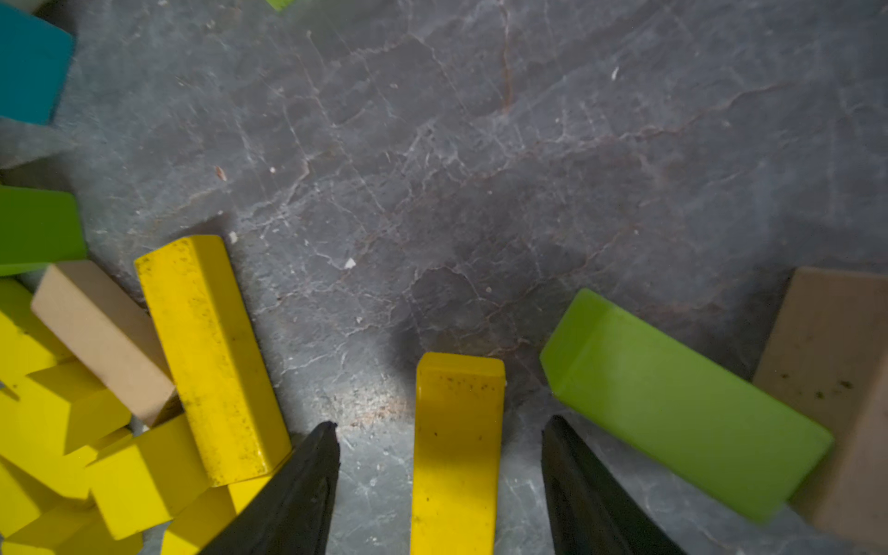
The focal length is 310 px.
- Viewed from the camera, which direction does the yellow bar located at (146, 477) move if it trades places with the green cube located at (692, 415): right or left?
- right
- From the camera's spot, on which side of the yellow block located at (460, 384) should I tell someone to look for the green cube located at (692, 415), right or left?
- right
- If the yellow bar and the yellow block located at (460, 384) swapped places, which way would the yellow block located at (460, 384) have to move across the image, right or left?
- left
